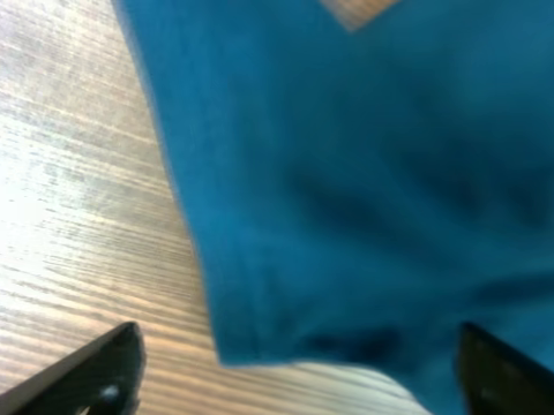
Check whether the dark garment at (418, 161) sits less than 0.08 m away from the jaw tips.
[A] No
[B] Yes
[A]
